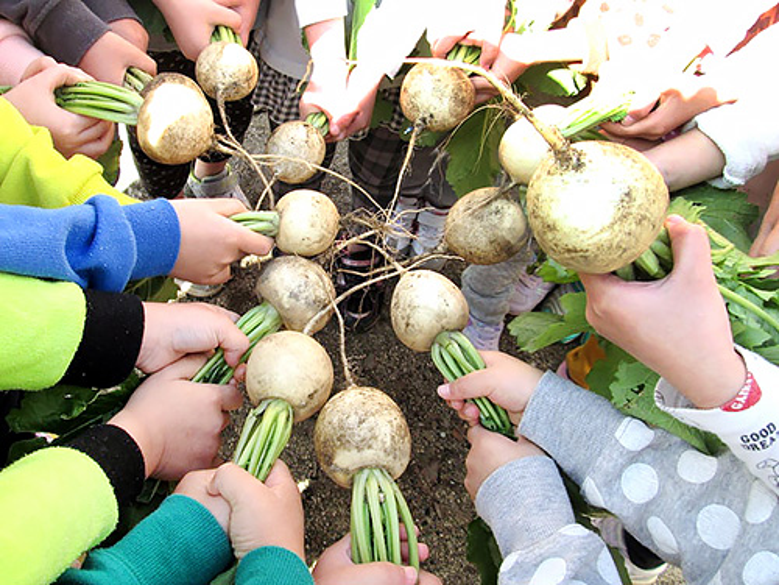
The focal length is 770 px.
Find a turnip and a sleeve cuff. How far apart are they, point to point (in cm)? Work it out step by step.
Turnip: at (589, 197), depth ≈ 58.2 cm
Sleeve cuff: at (524, 503), depth ≈ 64.0 cm
Difference in the image plane ≈ 25.1 cm
Depth difference = 64.0 - 58.2 = 5.8 cm
Distance = √(difference in the image plane² + depth difference²) = √(25.1² + 5.8²) = 25.8 cm
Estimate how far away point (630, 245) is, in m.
0.58
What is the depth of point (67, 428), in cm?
70.5
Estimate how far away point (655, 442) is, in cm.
64.4
